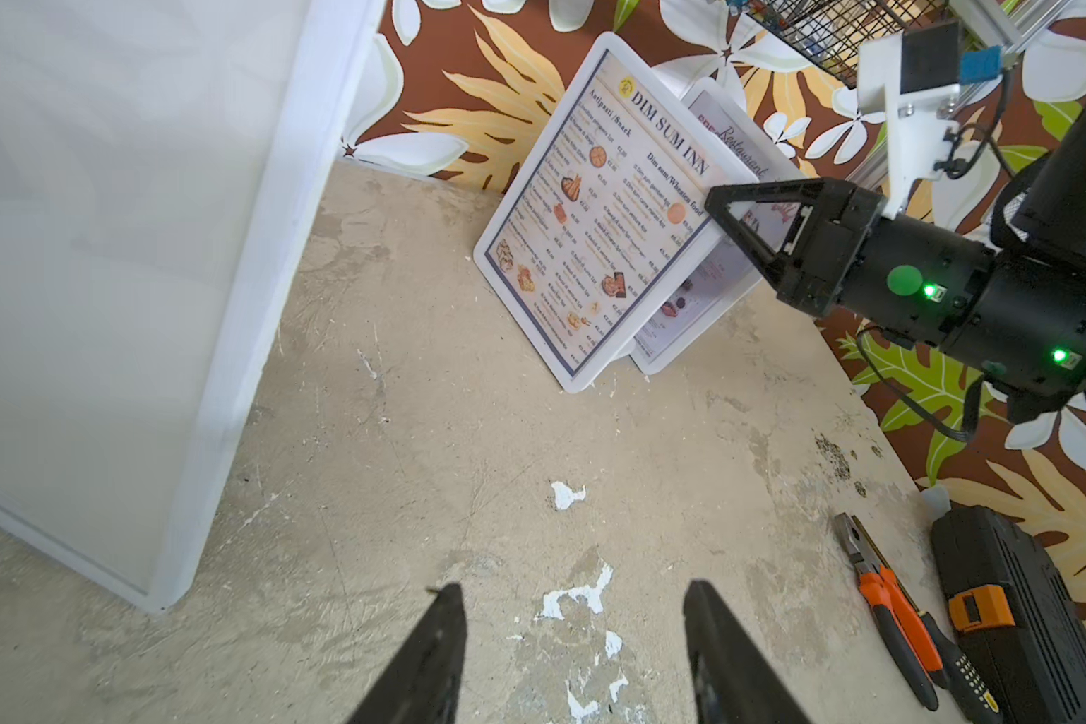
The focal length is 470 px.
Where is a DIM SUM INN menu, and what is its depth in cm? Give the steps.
Position in the image: (597, 237)
Edge pixels: (514, 316), (685, 107)
Apparent size = sqrt((685 - 514)^2 + (316 - 107)^2) = 270 px
Physical size ≈ 21.5 cm
Depth = focal length * physical size / apparent size = 470 * 21.5 / 270 = 37.4 cm
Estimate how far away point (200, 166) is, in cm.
12.7
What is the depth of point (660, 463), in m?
0.44
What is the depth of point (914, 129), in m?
0.26
